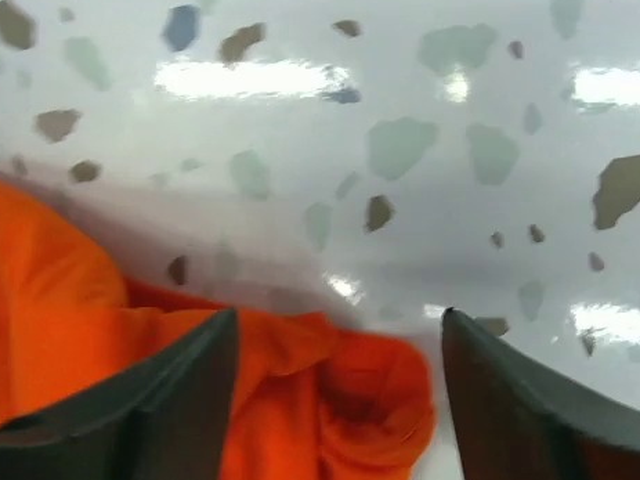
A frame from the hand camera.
Pixel (528, 390) and pixel (368, 154): distance in cm?
10.6
Depth estimate for pixel (120, 69), please. Answer in cm.
19.6
At what distance from the camera does pixel (368, 154) appear in cm?
17.6
Pixel (73, 295) or pixel (528, 390), which one's closer?
pixel (528, 390)
If I drew a straight line from pixel (639, 129) to pixel (174, 148), how long would it be in cm?
15.0
From this vantage point, how far off is pixel (639, 129) in cm?
14.9
Which of pixel (434, 68) and pixel (174, 148) is at the greater distance from the camera?
pixel (174, 148)
